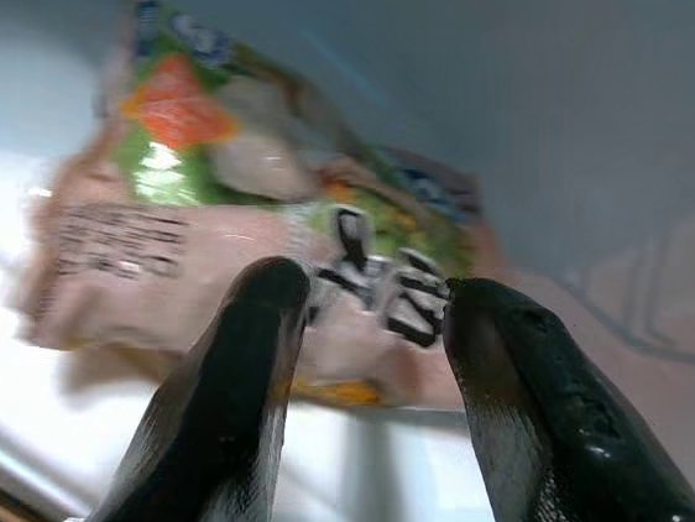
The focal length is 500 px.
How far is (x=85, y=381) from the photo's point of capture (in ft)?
0.340

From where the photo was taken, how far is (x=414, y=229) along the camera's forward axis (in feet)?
0.519

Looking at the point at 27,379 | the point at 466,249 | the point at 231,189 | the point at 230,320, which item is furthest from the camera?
the point at 466,249

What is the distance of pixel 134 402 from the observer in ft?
0.350

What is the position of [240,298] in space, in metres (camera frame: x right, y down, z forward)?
(-0.017, 0.006, 0.080)

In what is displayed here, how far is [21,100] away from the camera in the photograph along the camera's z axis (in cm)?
12.5

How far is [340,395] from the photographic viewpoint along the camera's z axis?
13.5cm

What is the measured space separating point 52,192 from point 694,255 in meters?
0.239

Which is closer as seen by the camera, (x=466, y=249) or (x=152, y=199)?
(x=152, y=199)

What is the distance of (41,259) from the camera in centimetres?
10.4

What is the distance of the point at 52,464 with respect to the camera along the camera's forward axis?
0.096m

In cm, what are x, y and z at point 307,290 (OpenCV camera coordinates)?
(-0.8, 0.6, 10.1)

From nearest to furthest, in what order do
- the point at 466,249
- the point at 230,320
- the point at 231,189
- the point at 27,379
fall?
1. the point at 230,320
2. the point at 27,379
3. the point at 231,189
4. the point at 466,249

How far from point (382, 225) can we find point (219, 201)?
0.049 metres

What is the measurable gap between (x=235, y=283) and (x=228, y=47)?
0.086m

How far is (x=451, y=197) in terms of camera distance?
0.189m

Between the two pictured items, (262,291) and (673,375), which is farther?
(673,375)

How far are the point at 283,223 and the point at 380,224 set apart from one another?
3.2 centimetres

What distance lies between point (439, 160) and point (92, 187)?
0.146m

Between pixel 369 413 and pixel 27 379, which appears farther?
pixel 369 413

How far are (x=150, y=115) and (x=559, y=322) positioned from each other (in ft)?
0.342

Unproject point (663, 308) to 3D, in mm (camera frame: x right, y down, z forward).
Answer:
(143, 22, 228)

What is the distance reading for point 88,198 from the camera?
11.4 centimetres
